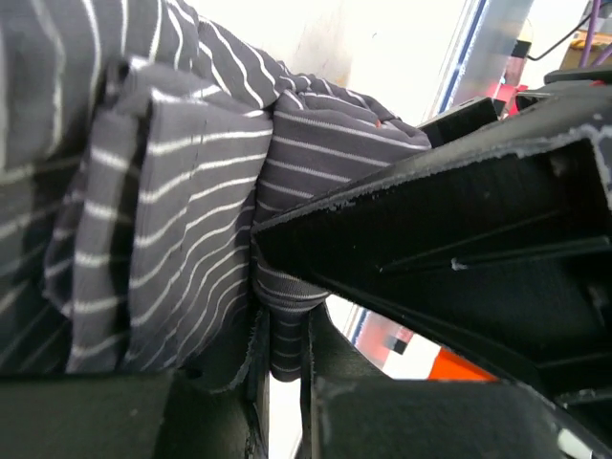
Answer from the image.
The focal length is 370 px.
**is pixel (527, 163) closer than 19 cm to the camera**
Yep

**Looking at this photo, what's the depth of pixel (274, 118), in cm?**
10

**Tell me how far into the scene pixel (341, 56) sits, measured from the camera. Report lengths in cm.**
15

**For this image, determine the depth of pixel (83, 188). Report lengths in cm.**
6

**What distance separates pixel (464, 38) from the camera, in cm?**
31

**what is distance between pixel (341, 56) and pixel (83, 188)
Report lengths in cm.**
12

